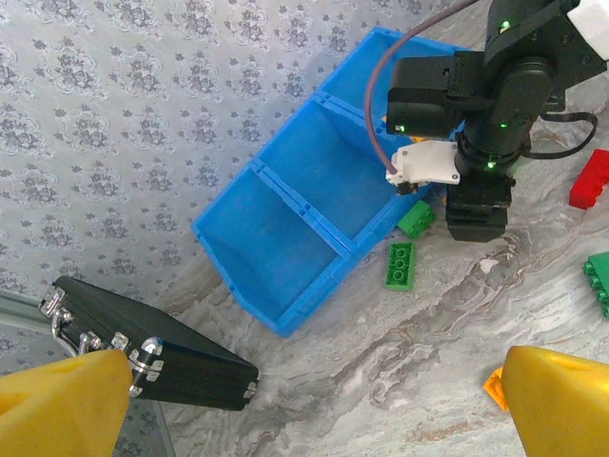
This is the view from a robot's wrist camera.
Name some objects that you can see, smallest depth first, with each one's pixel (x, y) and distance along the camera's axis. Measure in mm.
- black case: [169, 362], 415 mm
- green toy brick: [401, 270], 504 mm
- green toy brick: [422, 216], 512 mm
- blue plastic bin: [288, 229], 660 mm

